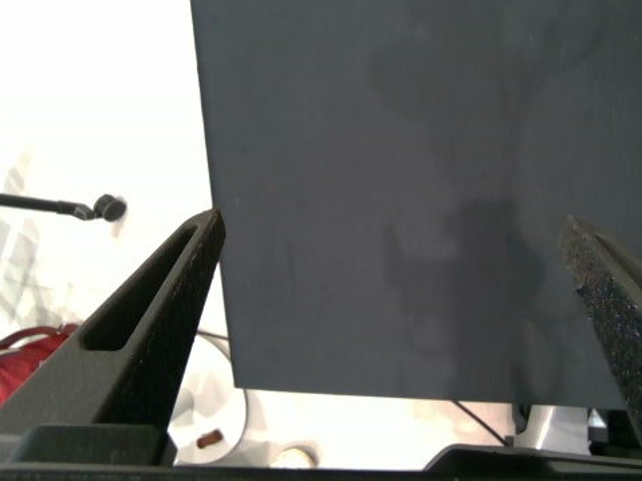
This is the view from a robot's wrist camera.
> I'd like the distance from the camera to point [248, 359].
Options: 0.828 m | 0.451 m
0.451 m
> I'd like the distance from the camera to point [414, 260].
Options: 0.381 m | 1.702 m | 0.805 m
0.381 m
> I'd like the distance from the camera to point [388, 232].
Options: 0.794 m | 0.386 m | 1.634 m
0.386 m
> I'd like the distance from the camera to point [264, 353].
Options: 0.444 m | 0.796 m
0.444 m
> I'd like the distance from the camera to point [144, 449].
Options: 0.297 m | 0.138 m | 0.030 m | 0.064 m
0.064 m
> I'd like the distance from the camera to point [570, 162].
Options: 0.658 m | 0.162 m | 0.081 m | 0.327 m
0.327 m
